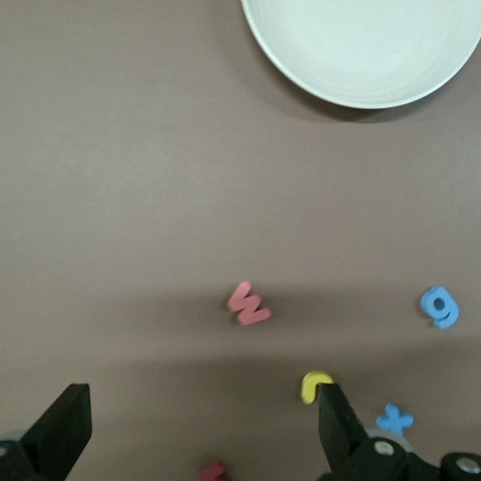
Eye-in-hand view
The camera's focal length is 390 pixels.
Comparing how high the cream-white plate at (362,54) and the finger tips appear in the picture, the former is higher.
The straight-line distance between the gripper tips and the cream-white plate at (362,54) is 0.287 m.
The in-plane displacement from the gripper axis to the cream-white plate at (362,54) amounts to 0.117 m right and 0.203 m up.
